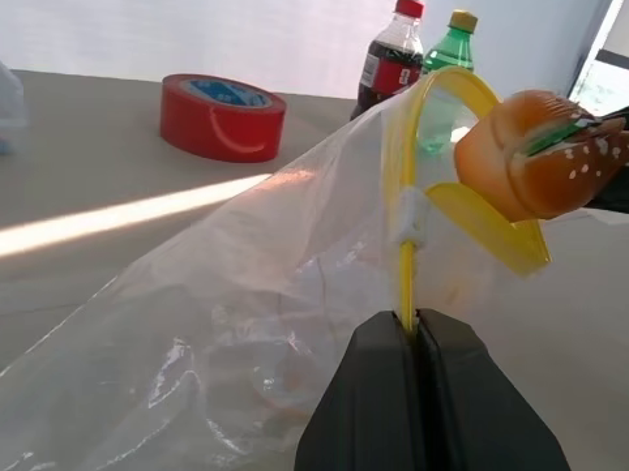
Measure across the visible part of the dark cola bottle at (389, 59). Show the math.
Real size ≈ 6.0 cm
Edges: (367, 53), (421, 68)
Apparent size = √((421 - 367)² + (68 - 53)²) = 56 px
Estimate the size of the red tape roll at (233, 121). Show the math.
Real size ≈ 10.6 cm
Edges: (162, 109), (281, 129)
Apparent size = √((281 - 162)² + (129 - 109)²) = 121 px
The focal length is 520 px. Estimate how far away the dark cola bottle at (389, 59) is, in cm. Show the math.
Depth = focal length · real size / apparent size = 520 · 6.0 / 56 = 55.7 cm
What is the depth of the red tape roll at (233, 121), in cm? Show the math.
Depth = focal length · real size / apparent size = 520 · 10.6 / 121 = 45.6 cm
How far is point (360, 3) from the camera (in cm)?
93.5
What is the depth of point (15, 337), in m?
0.216
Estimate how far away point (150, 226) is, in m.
0.329
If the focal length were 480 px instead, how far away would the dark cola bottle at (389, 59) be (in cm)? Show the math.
Depth = focal length · real size / apparent size = 480 · 6.0 / 56 = 51.4 cm
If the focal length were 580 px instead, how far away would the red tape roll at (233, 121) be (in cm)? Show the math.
Depth = focal length · real size / apparent size = 580 · 10.6 / 121 = 50.8 cm
